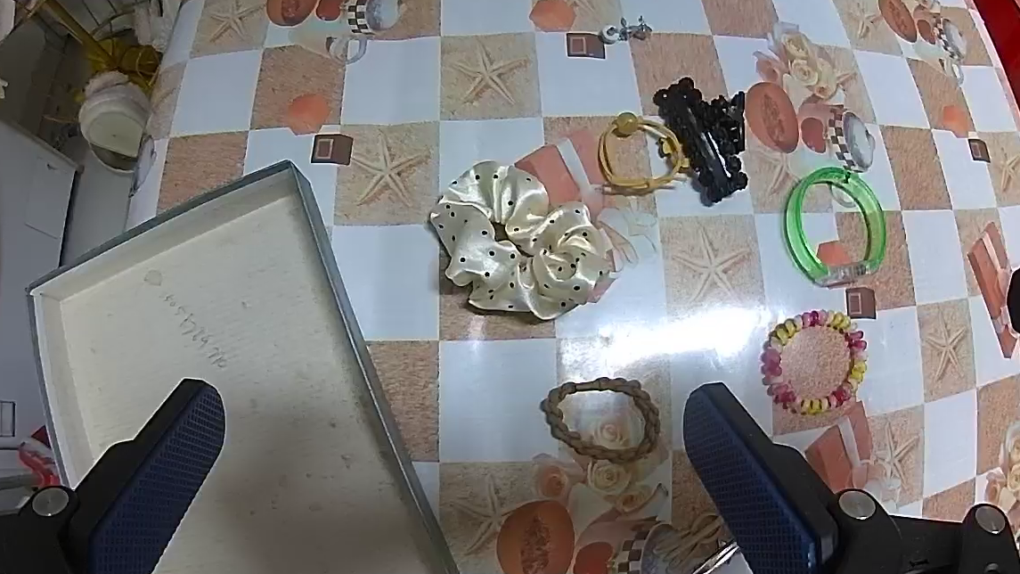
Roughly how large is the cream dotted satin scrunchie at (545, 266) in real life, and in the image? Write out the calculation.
Actual size ≈ 9.8 cm
Edges: (437, 202), (591, 293)
Size in the image = sqrt((591 - 437)^2 + (293 - 202)^2) = 179 px
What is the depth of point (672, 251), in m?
0.300
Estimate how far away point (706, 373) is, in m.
0.277
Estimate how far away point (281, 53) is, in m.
0.362
